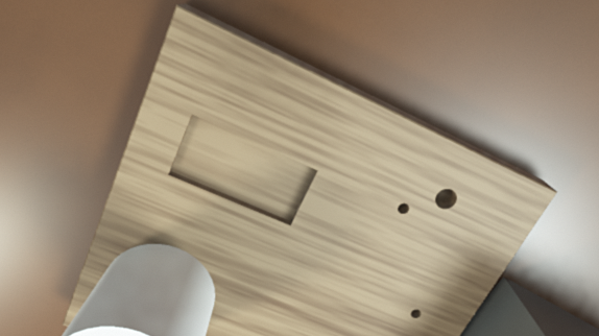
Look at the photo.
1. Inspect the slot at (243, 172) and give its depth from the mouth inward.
approx. 0.004 m
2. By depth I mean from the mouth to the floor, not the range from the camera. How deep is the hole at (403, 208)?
approx. 0.006 m
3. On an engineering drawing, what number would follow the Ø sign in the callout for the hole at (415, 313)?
approx. 0.004 m
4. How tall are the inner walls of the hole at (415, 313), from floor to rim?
approx. 0.005 m
